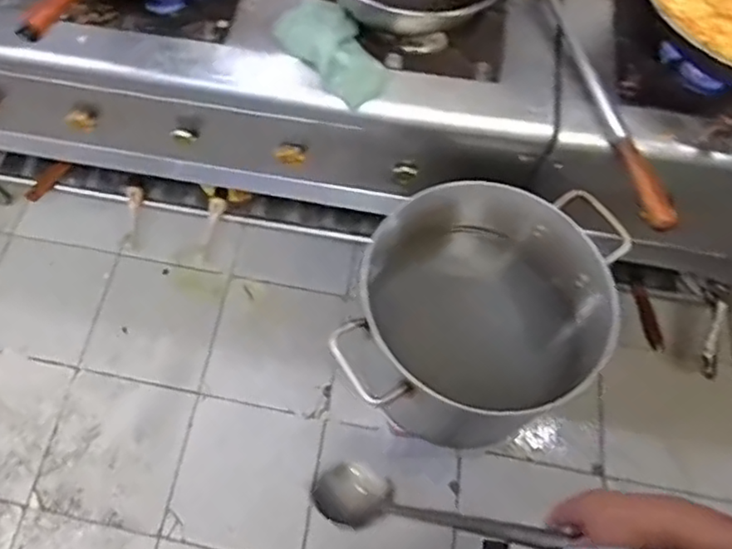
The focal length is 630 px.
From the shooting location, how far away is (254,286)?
1.627m

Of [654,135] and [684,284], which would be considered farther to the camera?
[684,284]

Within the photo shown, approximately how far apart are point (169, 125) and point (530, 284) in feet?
2.631

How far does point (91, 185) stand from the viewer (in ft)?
4.931

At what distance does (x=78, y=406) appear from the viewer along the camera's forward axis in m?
1.478

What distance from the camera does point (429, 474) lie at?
1512mm

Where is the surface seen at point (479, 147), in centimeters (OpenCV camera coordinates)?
(16.8, -19.3, 96.0)

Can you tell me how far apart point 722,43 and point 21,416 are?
154.6 cm

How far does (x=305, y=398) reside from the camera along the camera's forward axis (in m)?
1.548

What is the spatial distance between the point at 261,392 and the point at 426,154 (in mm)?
790

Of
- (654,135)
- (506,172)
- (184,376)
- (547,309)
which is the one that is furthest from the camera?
(184,376)

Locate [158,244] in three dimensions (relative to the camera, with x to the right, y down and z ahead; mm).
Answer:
(-538, -77, 1586)

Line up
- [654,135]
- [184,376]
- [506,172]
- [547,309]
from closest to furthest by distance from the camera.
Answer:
[654,135], [506,172], [547,309], [184,376]

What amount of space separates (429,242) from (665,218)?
15.82 inches

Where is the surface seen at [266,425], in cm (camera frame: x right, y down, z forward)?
(-23.9, 34.9, 151.8)

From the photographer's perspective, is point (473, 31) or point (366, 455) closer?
point (473, 31)

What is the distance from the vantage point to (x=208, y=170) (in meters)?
1.110

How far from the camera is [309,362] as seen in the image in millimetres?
1605

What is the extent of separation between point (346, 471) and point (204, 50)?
664mm

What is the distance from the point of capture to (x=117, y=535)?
1406mm

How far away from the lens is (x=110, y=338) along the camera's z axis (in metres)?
1.544

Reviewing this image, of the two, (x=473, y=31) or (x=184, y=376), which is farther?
(x=184, y=376)

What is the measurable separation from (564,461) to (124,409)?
3.325ft
